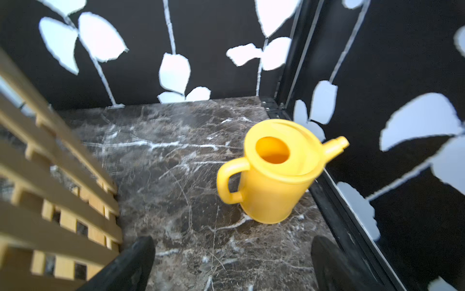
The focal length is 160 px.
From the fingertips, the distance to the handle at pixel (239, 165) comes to 10.4 cm.
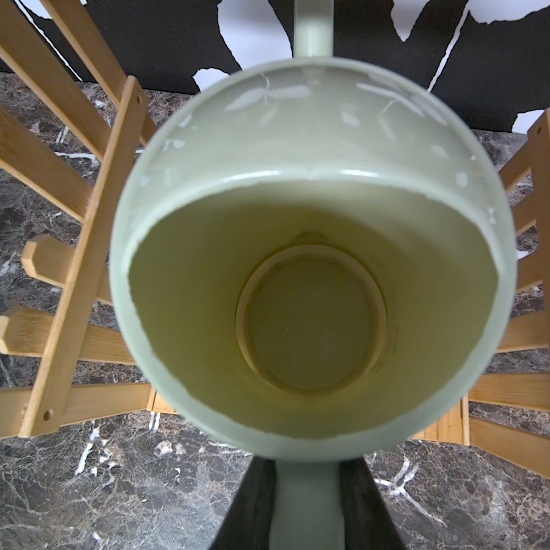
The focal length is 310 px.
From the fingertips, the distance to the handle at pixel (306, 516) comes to 2.1 cm.
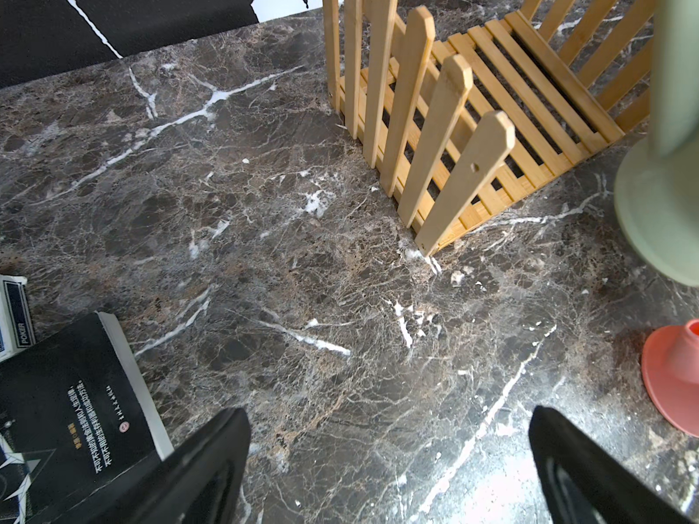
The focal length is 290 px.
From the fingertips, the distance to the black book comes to 26.3 cm.
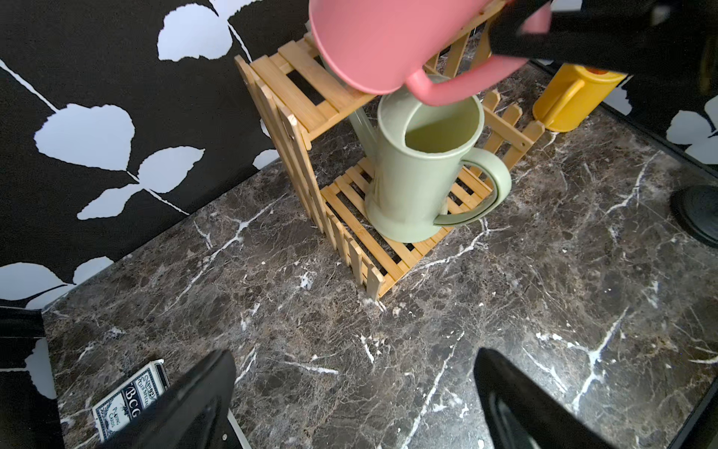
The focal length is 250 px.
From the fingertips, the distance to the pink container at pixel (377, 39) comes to 15.4 cm.
